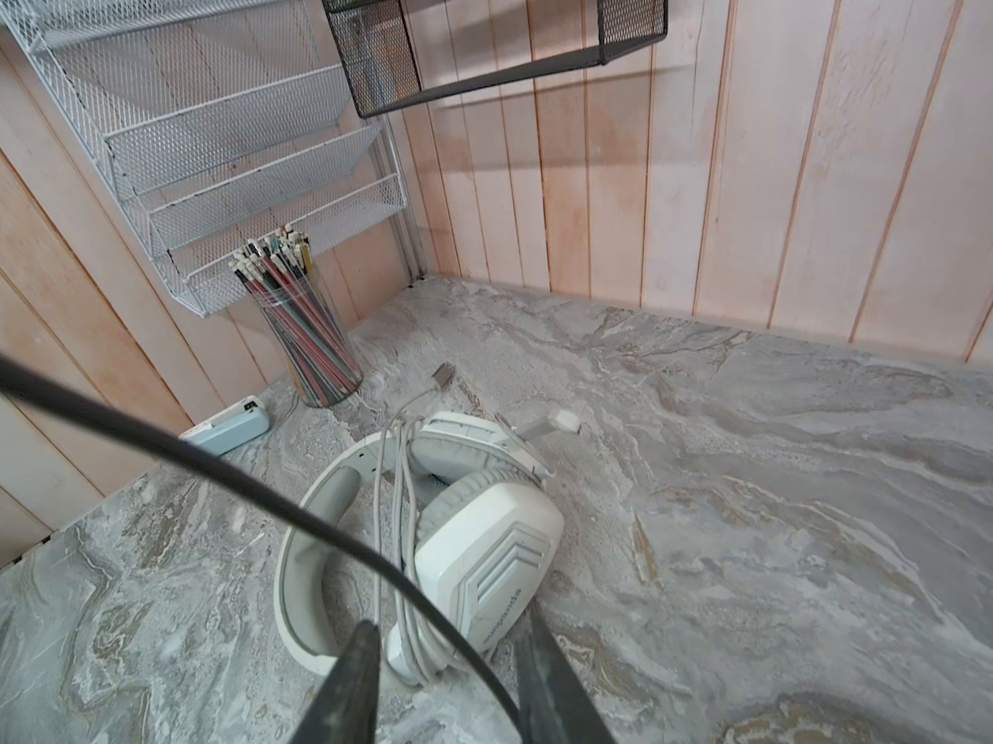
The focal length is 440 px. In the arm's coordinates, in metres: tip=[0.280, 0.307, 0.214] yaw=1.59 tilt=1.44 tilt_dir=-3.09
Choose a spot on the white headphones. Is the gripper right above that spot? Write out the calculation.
White headphones: at (482, 549)
Going straight down, the gripper lands: below the picture
Error right in the picture: about -0.006 m
Error up in the picture: about 0.099 m
Picture right, in the arm's axes = (cos(yaw), sin(yaw)) = (cos(1.59), sin(1.59)) = (-0.019, 1.000)
Picture up, in the arm's axes = (-sin(yaw), cos(yaw)) = (-1.000, -0.019)
Move = error right * picture right + error up * picture up = -0.006 * (-0.019, 1.000) + 0.099 * (-1.000, -0.019) = (-0.099, -0.008) m
Goal = tip + move = (0.280, 0.307) + (-0.099, -0.008) = (0.181, 0.299) m
Distance to move = sqrt((-0.099)^2 + (-0.008)^2) = 0.099 m
Lined up (within 0.02 m)? 0.099 >= 0.02, so no
